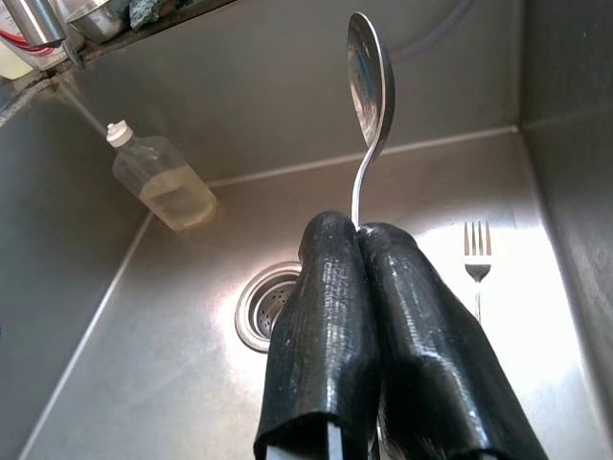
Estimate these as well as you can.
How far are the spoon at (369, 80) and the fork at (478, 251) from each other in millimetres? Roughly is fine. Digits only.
276
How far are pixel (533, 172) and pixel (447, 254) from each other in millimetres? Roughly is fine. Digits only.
114
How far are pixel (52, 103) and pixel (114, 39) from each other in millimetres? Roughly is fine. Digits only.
119
